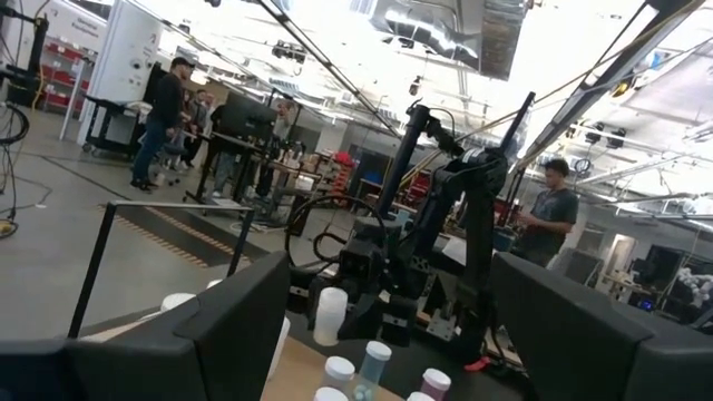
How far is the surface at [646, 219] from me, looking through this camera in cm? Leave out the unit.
384.8
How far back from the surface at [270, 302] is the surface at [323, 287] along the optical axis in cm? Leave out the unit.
33.2
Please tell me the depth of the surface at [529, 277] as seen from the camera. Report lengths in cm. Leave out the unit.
8.5
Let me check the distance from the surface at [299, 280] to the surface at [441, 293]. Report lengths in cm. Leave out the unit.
36.9
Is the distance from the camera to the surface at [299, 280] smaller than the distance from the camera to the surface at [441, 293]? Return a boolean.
True
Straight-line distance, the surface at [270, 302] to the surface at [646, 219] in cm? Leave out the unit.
488.7
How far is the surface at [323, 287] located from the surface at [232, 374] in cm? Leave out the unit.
35.6
